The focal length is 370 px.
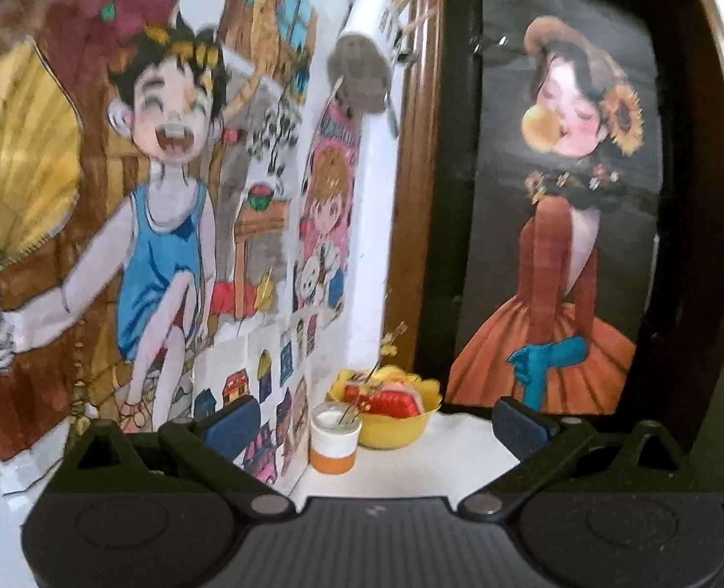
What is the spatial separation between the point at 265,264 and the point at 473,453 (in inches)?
21.41

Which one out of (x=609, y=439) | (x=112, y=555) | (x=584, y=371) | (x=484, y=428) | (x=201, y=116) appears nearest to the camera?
(x=112, y=555)

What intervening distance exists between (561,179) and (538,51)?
1.328 ft

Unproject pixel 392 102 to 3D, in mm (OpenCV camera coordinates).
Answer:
(64, -421, 715)

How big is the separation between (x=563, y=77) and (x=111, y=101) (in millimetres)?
1111

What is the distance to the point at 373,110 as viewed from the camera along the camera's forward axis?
566 mm

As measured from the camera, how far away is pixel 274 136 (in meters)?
0.348

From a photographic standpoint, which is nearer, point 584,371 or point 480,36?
point 480,36

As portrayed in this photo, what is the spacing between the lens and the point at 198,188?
24.7 centimetres

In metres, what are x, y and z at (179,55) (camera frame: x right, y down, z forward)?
(-0.125, -0.163, 0.185)

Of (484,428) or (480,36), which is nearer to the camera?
(484,428)

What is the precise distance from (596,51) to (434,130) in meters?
0.697

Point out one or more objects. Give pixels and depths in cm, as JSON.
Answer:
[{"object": "orange-and-white cup", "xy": [335, 444], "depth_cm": 54.4}, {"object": "yellow bowl", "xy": [398, 432], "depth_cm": 61.6}, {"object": "drawing-covered wall", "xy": [143, 207], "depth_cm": 19.3}, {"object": "white tabletop", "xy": [422, 466], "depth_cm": 60.3}, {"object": "framed portrait", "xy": [564, 216], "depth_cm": 87.9}]

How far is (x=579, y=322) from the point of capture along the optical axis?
3.015 ft

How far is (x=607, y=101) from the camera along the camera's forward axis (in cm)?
78.8

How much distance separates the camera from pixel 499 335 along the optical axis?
0.970 m

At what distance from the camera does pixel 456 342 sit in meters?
0.998

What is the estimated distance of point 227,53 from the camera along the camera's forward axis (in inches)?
9.20
